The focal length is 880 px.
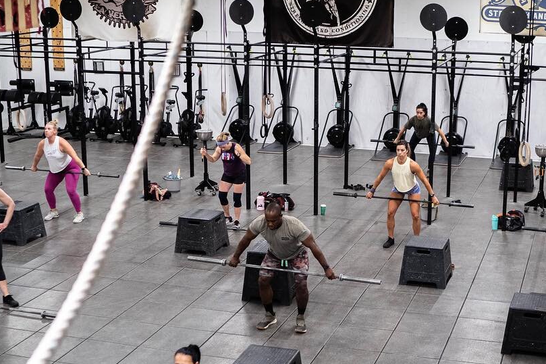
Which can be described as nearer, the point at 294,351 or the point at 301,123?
the point at 294,351

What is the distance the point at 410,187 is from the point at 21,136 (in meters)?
8.50

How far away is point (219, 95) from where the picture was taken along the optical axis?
17528 mm

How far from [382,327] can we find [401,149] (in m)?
2.65

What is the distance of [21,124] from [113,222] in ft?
49.1

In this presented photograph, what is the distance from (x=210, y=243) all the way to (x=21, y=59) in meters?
9.90

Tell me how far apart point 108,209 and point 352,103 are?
612 cm

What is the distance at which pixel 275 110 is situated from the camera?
16.7m

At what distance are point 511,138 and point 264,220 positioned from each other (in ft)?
18.3

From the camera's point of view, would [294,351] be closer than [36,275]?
Yes

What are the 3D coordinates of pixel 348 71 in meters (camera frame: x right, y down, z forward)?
(1.08, -1.58, 12.53)

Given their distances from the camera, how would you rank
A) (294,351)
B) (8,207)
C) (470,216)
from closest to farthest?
(294,351)
(8,207)
(470,216)

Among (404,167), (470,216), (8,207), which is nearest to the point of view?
(8,207)

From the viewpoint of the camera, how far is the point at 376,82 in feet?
54.2

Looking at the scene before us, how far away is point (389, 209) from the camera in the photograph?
418 inches

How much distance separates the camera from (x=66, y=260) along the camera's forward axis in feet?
34.0

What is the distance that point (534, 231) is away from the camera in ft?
37.2

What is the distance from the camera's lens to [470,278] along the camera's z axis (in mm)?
9581

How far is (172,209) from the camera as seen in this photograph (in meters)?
12.4

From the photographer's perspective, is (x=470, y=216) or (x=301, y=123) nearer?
(x=470, y=216)

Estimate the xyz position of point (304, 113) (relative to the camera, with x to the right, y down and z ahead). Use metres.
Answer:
(0.62, -1.34, 17.18)

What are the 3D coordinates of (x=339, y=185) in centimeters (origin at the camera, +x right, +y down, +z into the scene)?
(105, 5, 1373)

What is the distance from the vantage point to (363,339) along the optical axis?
8020mm
